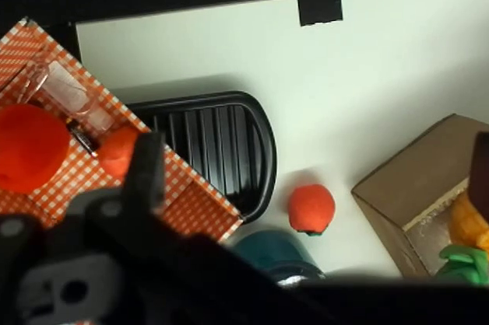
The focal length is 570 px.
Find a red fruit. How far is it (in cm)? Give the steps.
Pixel: (312, 202)
Endpoints: (311, 185), (311, 234)
Size in the image = 234 - 185 = 49 px
True size ≈ 5.3 cm
Depth = focal length × true size / size in the image = 570 × 5.3 / 49 = 61.7 cm
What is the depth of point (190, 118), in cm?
61.4
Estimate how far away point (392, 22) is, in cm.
64.1
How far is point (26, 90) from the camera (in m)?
0.557
